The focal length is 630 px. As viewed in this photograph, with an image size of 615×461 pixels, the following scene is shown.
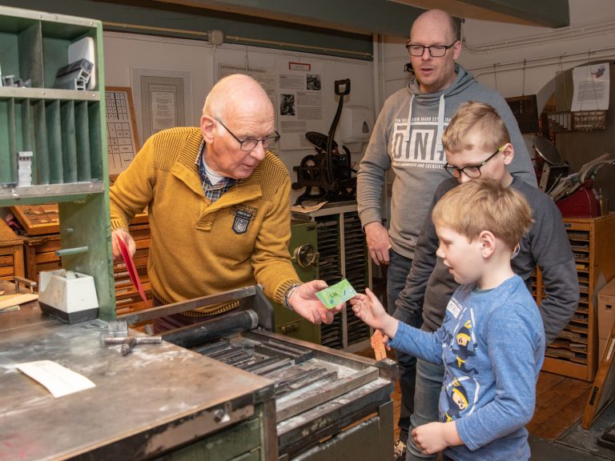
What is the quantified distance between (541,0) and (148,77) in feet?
8.37

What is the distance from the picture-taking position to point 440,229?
4.82ft

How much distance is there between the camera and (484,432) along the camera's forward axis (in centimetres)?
137

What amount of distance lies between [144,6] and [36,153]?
2816mm

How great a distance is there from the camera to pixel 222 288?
1.97 meters

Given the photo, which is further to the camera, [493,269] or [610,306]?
[610,306]

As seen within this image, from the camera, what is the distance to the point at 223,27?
4.30 m

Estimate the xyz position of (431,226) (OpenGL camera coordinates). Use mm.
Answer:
(378, 14, -1948)

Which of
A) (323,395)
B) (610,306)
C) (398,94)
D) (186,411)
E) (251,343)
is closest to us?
(186,411)

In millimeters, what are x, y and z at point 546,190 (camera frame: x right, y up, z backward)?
(1449, 241, -3909)

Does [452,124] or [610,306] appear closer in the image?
[452,124]

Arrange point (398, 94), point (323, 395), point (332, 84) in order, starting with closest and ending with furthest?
point (323, 395) → point (398, 94) → point (332, 84)

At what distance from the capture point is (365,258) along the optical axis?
4.35m

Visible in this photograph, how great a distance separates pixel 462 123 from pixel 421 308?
63 cm

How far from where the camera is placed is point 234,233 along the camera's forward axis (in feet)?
6.23

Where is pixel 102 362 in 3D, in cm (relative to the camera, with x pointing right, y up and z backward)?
(-39, -25, -118)

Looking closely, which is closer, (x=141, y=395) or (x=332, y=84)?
(x=141, y=395)

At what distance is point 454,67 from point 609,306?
1.96 meters

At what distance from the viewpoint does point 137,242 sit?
3.31 metres

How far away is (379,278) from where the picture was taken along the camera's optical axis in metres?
5.10

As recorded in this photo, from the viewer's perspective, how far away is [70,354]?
4.02 feet

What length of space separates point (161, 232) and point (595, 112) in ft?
11.4

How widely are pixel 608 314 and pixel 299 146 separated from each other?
2431 mm
